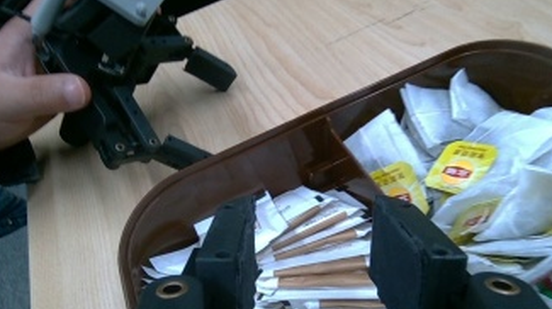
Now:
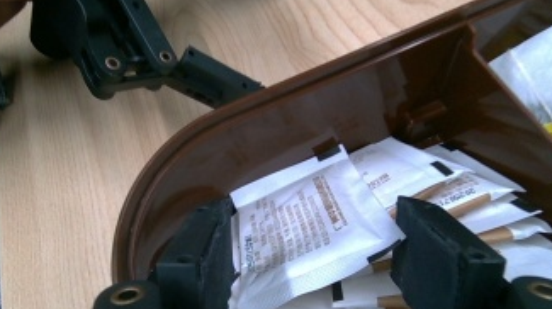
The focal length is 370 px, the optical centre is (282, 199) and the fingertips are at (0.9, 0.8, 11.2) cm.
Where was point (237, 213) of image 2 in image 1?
[199, 238]
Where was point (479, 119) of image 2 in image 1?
[354, 170]
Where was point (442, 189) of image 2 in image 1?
[320, 211]
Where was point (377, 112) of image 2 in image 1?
[292, 168]
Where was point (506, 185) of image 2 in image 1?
[357, 206]
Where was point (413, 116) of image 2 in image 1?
[312, 170]
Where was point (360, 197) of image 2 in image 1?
[272, 216]
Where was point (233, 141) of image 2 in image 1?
[195, 189]
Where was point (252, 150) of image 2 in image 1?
[208, 195]
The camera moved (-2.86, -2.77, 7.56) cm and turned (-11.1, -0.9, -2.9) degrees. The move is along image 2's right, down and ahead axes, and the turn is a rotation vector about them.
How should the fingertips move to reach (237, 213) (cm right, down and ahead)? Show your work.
Same point in image 1: (199, 238)
Lens distortion: small
Without the rotation = (199, 238) rotated by (11.1, 0.9, 2.9) degrees = (205, 162)
Disparity in y = 162 - 213 = -51 px
Pixels from centre = 162 - 199 = -37 px
Depth = (focal length * move down - pixels from centre * move ahead) / disparity = (370 * (-2.77) - (-37) * 7.56) / (-51) = (-1024.9 - (-279.72)) / (-51) = -745.18 / (-51) = 14.6 cm
Right of the camera = (x - centre x) * depth / focal length = (237 - 282) * 14.6 / 370 = -1.8 cm
Down from the camera = (y - centre y) * depth / focal length = (213 - 199) * 14.6 / 370 = 0.6 cm
Offset = (right, down, depth) - fingertips = (-1.8, 0.6, 14.6) - (0.9, 0.8, 11.2) = (-2.7, -0.2, 3.4) cm
If I closed now, would that point be between the fingertips? no
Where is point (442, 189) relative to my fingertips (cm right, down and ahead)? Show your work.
Same point in image 1: (320, 211)
Lens distortion: small
Without the rotation = (320, 211) rotated by (11.1, 0.9, 2.9) degrees = (328, 141)
Disparity in x = 328 - 442 = -114 px
Pixels from centre = 328 - 282 = 46 px
Depth = (focal length * move right - pixels from centre * move ahead) / disparity = (370 * (-2.86) - 46 * 7.56) / (-114) = (-1058.2 - 347.76) / (-114) = -1405.96 / (-114) = 12.3 cm
Right of the camera = (x - centre x) * depth / focal length = (442 - 282) * 12.3 / 370 = 5.3 cm
Down from the camera = (y - centre y) * depth / focal length = (189 - 199) * 12.3 / 370 = -0.3 cm
Offset = (right, down, depth) - fingertips = (5.3, -0.3, 12.3) - (0.9, 0.8, 11.2) = (4.4, -1.1, 1.1) cm
If I closed now, would that point be between the fingertips? maybe
